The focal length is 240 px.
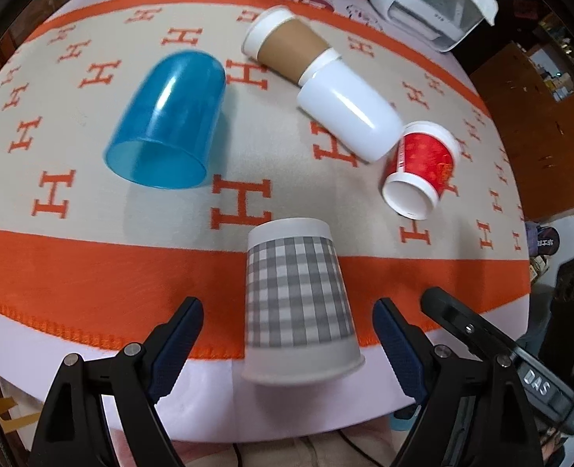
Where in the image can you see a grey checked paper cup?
(297, 304)

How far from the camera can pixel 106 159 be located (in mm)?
117

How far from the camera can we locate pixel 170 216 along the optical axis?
0.16 meters

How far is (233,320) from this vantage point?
6.15 inches

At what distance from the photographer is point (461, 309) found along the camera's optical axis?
10.6 cm

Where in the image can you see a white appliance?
(431, 0)

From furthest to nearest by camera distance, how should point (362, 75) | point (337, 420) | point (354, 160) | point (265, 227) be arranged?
1. point (362, 75)
2. point (354, 160)
3. point (337, 420)
4. point (265, 227)

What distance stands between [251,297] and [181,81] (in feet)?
0.47

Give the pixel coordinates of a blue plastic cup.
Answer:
[168, 123]

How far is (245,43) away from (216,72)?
7.4cm

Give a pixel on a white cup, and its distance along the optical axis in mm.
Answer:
(348,107), 177 mm

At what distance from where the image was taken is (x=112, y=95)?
0.16 m

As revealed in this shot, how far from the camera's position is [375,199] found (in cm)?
21.5

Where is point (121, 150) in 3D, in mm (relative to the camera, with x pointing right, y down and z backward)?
(-102, -51, -117)

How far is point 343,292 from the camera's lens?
0.13m

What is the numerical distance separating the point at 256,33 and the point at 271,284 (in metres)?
0.22

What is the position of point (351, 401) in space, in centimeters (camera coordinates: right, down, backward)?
(5.6, 14.5, -16.7)

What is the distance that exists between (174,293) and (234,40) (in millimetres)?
282

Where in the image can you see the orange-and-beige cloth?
(70, 268)

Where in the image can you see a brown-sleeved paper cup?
(286,44)

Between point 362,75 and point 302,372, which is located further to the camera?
point 362,75

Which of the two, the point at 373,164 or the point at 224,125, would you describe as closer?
the point at 224,125

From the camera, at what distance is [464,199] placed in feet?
0.88
